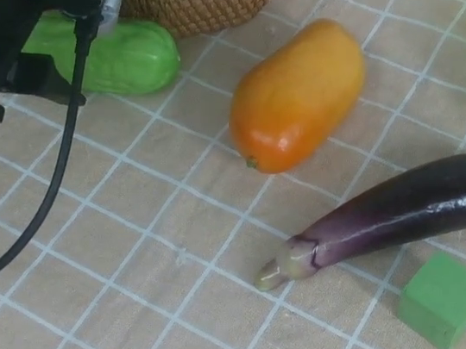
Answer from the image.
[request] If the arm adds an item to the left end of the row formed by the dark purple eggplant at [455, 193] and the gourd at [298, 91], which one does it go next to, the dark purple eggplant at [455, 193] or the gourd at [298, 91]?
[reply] The gourd
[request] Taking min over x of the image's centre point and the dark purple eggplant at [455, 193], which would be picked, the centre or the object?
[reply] The centre
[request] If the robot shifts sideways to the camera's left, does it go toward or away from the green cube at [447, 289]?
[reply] Away from
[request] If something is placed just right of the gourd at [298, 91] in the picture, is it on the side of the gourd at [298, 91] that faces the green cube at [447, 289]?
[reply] Yes
